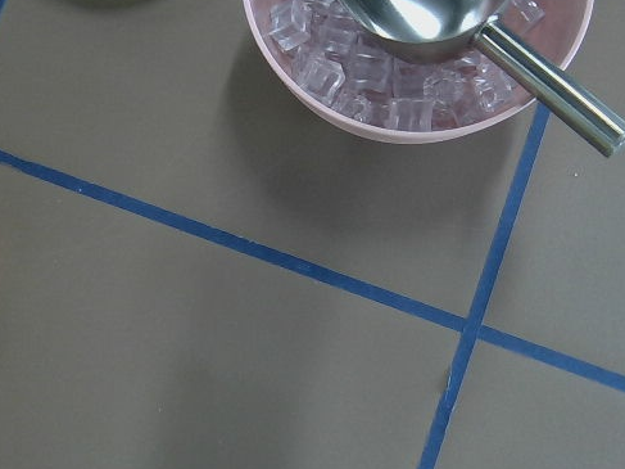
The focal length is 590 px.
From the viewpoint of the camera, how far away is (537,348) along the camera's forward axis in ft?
1.31

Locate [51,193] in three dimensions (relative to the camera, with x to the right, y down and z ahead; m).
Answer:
(-0.185, -0.029, 0.417)

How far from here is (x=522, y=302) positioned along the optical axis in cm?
40.3

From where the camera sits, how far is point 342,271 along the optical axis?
1.337ft

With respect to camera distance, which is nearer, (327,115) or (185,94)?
(327,115)

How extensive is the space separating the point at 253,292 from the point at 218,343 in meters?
0.04

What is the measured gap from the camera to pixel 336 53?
1.250 ft

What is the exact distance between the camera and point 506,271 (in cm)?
40.6

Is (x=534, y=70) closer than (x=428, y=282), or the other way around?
(x=534, y=70)

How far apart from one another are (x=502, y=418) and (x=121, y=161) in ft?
1.03

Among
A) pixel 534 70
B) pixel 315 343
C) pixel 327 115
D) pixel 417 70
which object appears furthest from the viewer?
pixel 315 343

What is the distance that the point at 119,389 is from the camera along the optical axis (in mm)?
399

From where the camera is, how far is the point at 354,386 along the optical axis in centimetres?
39.8

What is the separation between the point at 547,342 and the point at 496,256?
6.5cm

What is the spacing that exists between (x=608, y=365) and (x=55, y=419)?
0.37 m

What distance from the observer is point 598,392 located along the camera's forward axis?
0.40 m

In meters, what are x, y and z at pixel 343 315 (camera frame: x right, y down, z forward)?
(0.021, 0.055, 0.404)

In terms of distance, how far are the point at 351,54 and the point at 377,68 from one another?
0.79 inches

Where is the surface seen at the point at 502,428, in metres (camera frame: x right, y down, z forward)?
(0.124, 0.127, 0.393)

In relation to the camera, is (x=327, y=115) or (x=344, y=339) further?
(x=344, y=339)

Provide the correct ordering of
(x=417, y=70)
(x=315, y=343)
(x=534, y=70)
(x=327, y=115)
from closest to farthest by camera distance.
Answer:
(x=534, y=70)
(x=327, y=115)
(x=417, y=70)
(x=315, y=343)

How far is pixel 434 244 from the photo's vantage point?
409 mm

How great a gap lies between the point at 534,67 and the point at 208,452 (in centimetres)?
30.8
